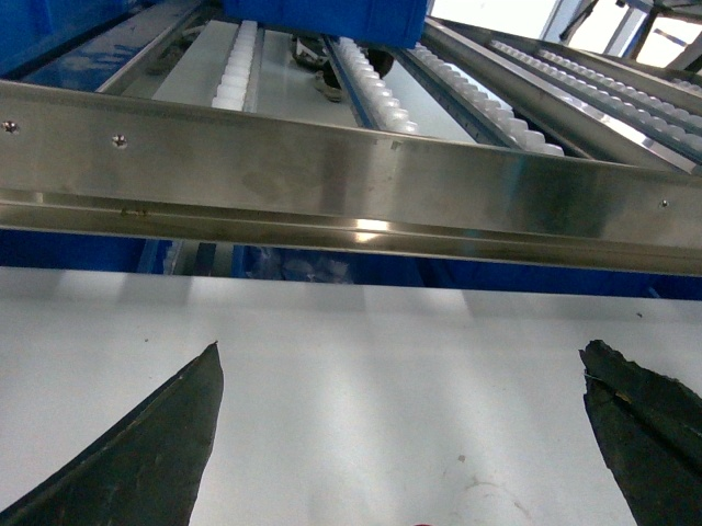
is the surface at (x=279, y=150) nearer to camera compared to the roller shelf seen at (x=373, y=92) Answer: Yes
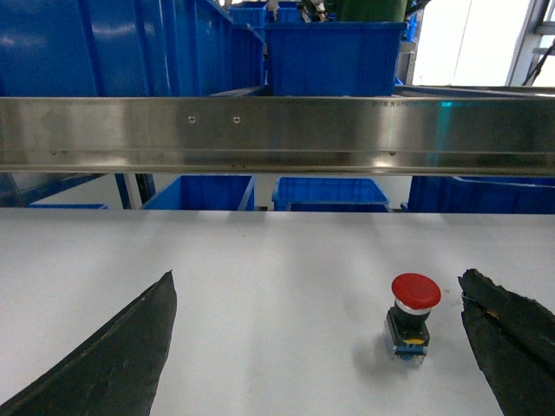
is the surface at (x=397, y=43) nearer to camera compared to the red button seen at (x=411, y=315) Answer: No
